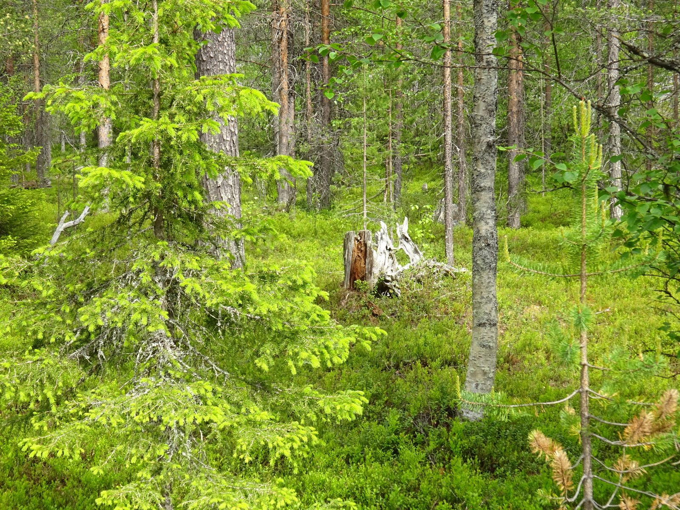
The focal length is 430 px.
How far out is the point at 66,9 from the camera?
61.1ft

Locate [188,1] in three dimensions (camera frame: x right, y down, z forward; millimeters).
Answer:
(-1180, -1983, 3395)

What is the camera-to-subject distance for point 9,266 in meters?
3.15

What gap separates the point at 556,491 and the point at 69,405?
4.42 metres

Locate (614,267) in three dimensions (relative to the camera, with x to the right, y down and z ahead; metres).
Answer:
(1.86, 0.09, 2.95)

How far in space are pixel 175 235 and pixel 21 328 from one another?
1397 millimetres

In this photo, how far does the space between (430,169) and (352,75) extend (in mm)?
17087

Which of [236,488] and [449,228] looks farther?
[449,228]

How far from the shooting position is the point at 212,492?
2807 millimetres

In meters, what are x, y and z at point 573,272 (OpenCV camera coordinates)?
(1.66, 0.13, 3.10)

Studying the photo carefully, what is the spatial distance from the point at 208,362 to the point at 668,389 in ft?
11.8

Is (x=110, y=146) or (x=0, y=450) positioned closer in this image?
(x=110, y=146)

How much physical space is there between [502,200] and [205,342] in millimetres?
16821

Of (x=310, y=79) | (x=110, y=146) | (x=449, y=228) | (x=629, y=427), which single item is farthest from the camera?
(x=310, y=79)

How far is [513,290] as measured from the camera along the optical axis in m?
10.8

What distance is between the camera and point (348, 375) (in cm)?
675

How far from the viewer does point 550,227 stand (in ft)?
56.2

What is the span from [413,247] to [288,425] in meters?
9.48

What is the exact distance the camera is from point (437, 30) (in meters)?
4.22

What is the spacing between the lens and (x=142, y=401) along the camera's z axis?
9.45 feet

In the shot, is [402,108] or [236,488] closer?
[236,488]

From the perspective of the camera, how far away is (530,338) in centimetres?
803

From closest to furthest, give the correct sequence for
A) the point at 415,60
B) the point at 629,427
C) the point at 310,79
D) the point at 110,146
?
1. the point at 629,427
2. the point at 110,146
3. the point at 415,60
4. the point at 310,79
